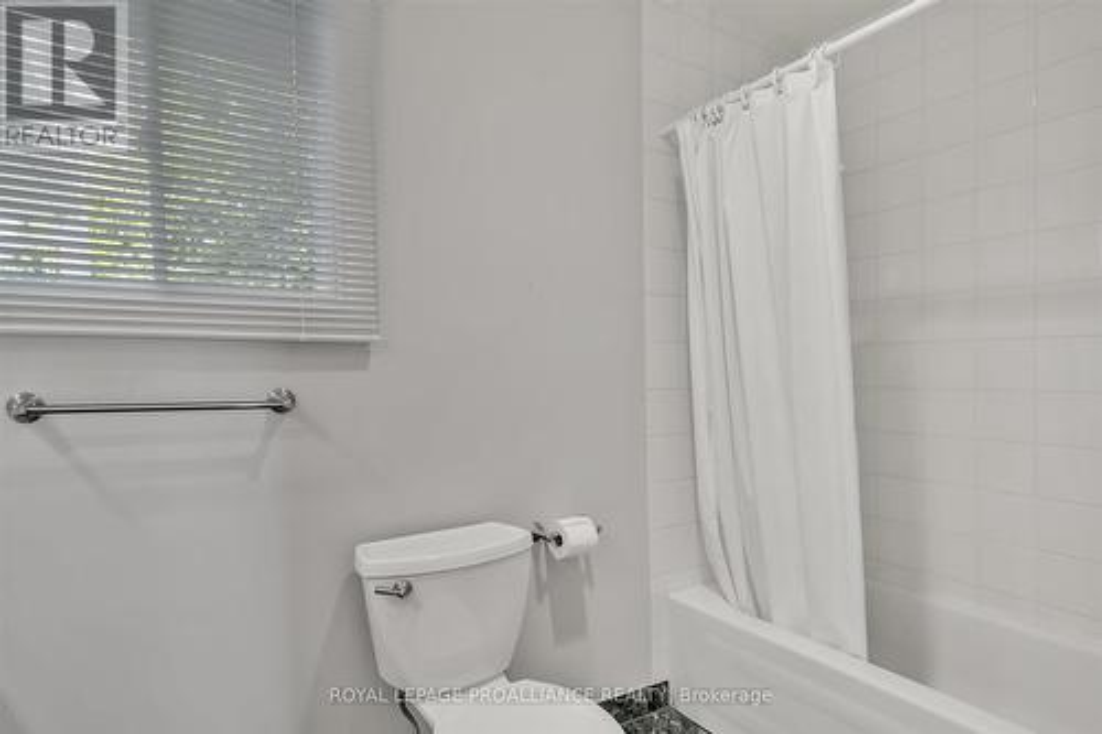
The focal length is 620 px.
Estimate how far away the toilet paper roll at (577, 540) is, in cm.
164.9
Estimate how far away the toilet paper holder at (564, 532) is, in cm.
168.9
